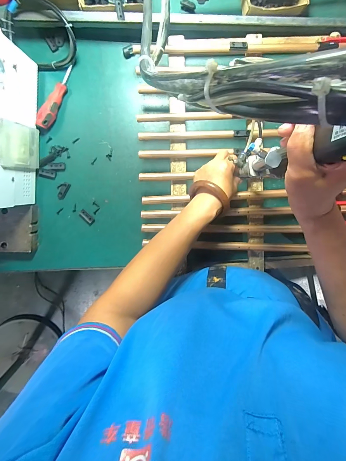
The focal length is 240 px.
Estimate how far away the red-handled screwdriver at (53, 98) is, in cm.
51.1
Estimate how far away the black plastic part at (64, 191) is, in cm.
53.4
